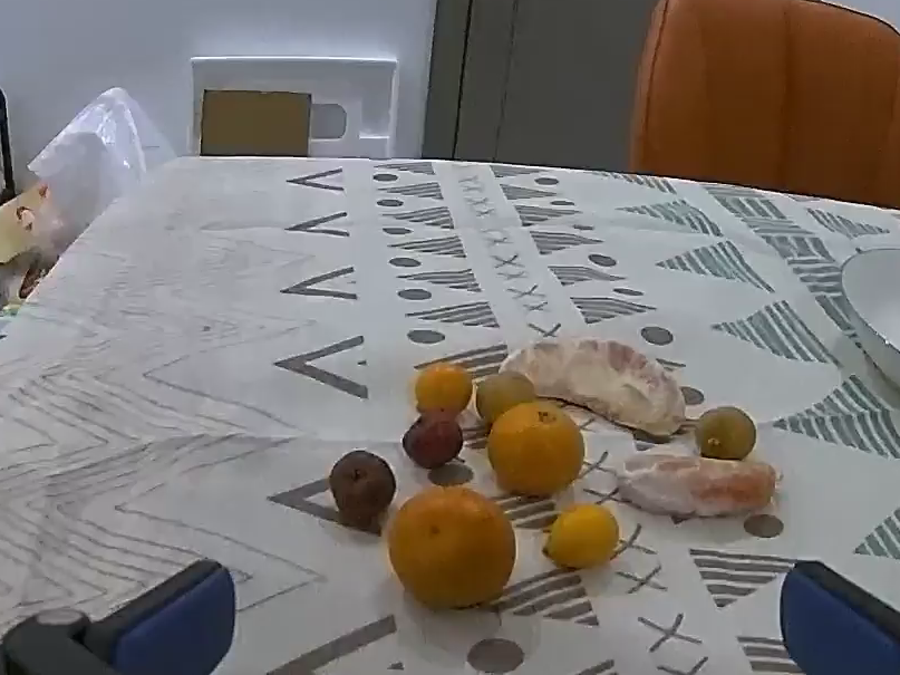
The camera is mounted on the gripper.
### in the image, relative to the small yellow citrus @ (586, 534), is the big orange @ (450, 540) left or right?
Left.

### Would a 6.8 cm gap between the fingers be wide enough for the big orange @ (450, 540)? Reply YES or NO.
YES.

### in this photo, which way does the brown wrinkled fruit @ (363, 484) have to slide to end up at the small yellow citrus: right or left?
Right.

